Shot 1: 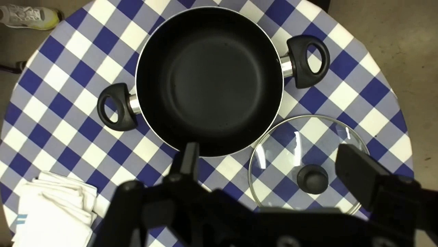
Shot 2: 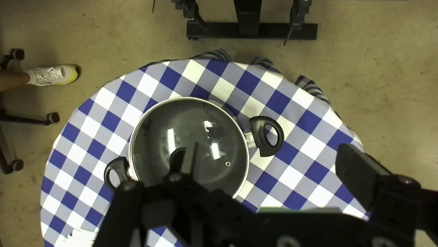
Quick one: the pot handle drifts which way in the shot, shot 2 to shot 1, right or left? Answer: left
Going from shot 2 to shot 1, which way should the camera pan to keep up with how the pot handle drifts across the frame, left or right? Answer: left
